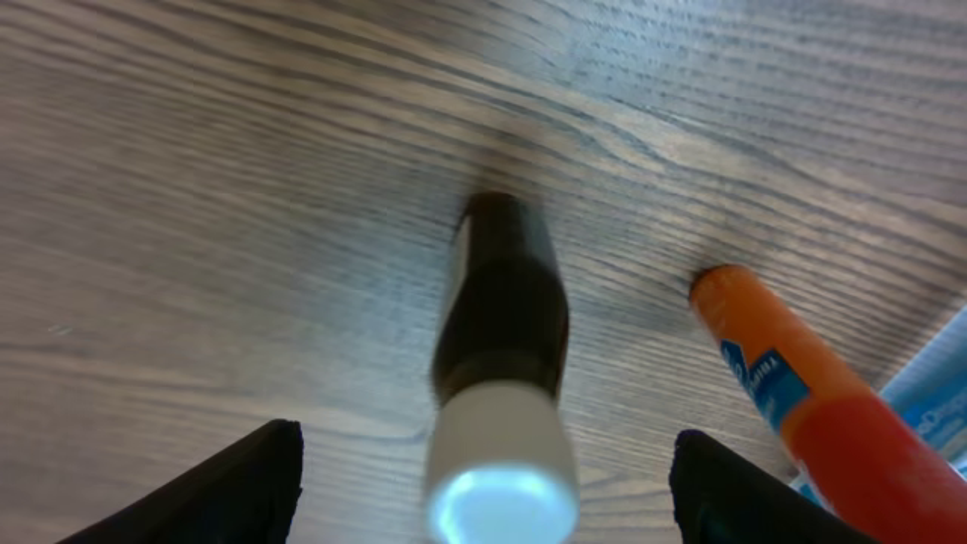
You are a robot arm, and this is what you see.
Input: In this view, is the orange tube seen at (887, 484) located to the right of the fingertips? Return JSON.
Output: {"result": true}
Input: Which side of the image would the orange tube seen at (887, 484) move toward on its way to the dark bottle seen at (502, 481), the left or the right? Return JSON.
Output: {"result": "left"}
